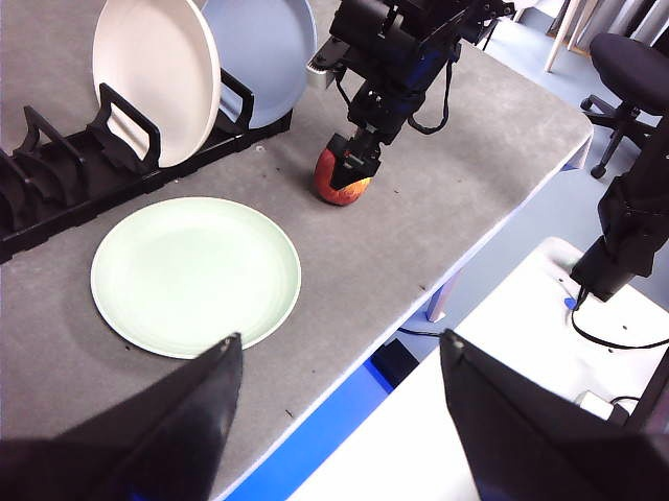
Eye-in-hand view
How far are the blue plate at <261, 47> and the apple at <340, 196> from each other? I need it in centimetres.

23.2

The apple at <340, 196> — depth? I need it in centimetres.

59.6

Tell me whether the point at <157, 269> is closer to the camera than the blue plate at <261, 47>. Yes or no?

Yes.

Depth reading at the point at <381, 122>? I need it in centimetres.

50.3

Distance of the point at <186, 292> relative to the point at <250, 320>? I need it in centimetres.

7.1

